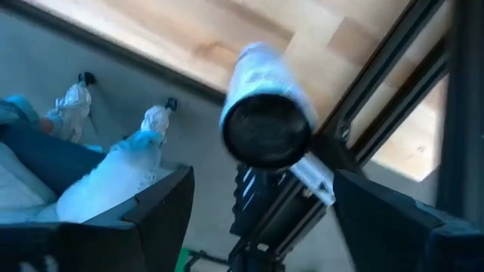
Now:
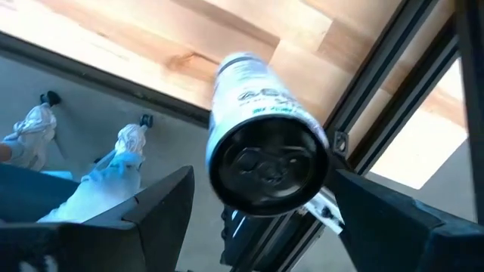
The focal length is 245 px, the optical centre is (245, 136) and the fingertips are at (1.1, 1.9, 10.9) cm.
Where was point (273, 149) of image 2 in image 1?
[269, 120]
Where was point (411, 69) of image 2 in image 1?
[416, 66]
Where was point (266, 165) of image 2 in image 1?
[264, 131]
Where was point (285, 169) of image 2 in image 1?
[278, 136]
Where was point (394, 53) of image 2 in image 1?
[397, 51]
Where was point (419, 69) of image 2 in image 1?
[424, 66]
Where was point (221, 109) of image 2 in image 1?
[235, 89]
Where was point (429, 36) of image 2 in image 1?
[435, 36]
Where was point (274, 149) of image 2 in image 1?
[271, 120]
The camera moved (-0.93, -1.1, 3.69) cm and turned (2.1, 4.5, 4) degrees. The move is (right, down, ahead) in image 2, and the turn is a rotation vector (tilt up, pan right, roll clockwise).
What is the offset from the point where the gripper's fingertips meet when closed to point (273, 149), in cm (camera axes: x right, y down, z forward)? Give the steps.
Match in image 1: (269, 120)
Lens distortion: small
Corrected for the turn = (269, 120) rotated by (-2.1, -4.5, -4) degrees = (249, 128)
Disparity in x = 249 - 273 = -24 px
Pixels from centre = 249 - 245 = 4 px
Depth = (focal length · move right - pixels from centre · move ahead) / disparity = (245 · (-0.93) - 4 · 3.69) / (-24) = (-227.85 - 14.76) / (-24) = -242.61 / (-24) = 10.1 cm
Right of the camera = (x - centre x) · depth / focal length = (273 - 245) · 10.1 / 245 = 1.2 cm
Down from the camera = (y - centre y) · depth / focal length = (149 - 136) · 10.1 / 245 = 0.5 cm
From the fingertips = (right, down, depth) - fingertips = (1.2, 0.5, 10.1) - (1.1, 1.9, 10.9) = (0.1, -1.4, -0.8) cm
Would closing now pinch that exact spot? maybe
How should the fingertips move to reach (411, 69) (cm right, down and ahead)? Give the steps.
Match in image 1: (416, 66)
Lens distortion: small
Corrected for the turn = (416, 66) rotated by (-2.1, -4.5, -4) degrees = (383, 68)
Disparity in x = 383 - 411 = -28 px
Pixels from centre = 383 - 245 = 138 px
Depth = (focal length · move right - pixels from centre · move ahead) / disparity = (245 · (-0.93) - 138 · 3.69) / (-28) = (-227.85 - 509.22) / (-28) = -737.07 / (-28) = 26.3 cm
Right of the camera ≈ 18.1 cm
Down from the camera ≈ -7.3 cm
From the fingertips = (right, down, depth) - fingertips = (18.1, -7.3, 26.3) - (1.1, 1.9, 10.9) = (17.0, -9.2, 15.4) cm
Would closing now pinch that exact spot? no
